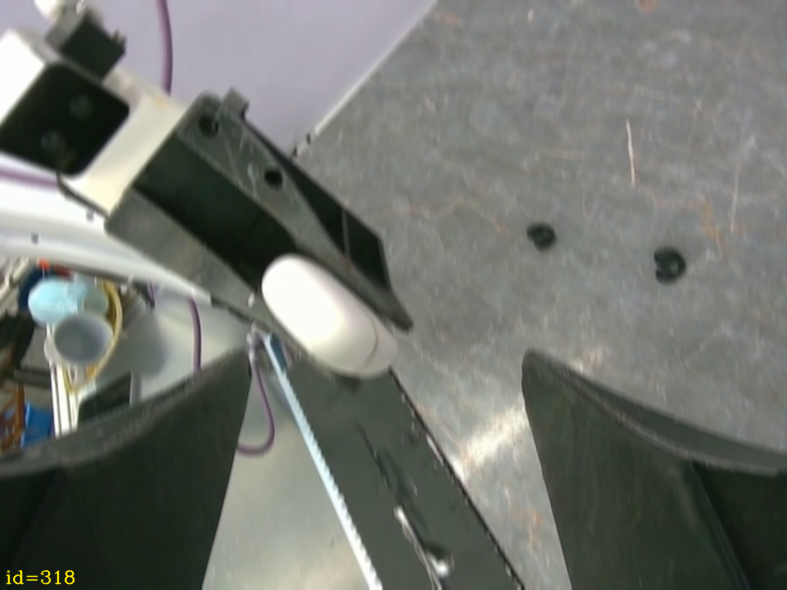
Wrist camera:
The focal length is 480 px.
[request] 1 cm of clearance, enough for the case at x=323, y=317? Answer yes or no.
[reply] No.
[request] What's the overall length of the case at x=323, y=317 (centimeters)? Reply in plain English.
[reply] Somewhere around 5.5 cm.
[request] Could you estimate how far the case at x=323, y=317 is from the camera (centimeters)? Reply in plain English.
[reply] Depth: 16.0 cm.
